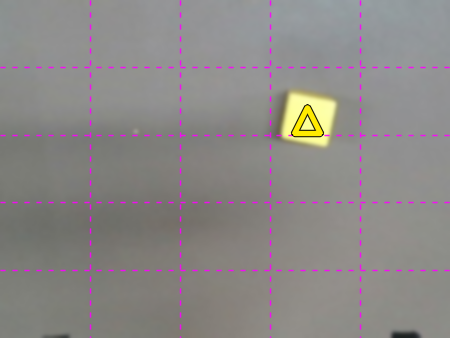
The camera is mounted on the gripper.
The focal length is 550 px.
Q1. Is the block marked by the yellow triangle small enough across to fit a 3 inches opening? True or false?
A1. True.

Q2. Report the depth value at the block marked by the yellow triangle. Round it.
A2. 22 inches.

